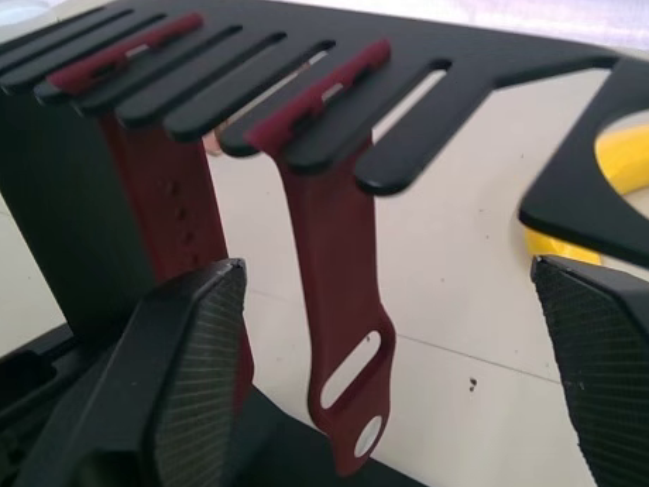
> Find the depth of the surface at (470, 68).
Roughly 8.3 cm from the viewpoint.
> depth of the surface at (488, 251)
I'd say 31.6 cm.
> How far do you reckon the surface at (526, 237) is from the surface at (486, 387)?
Looks like 10.8 cm.
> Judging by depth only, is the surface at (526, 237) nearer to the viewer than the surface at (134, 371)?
no
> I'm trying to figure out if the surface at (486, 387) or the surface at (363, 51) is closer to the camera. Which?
That's the surface at (363, 51).
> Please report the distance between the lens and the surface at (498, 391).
Estimated at 24.9 cm.
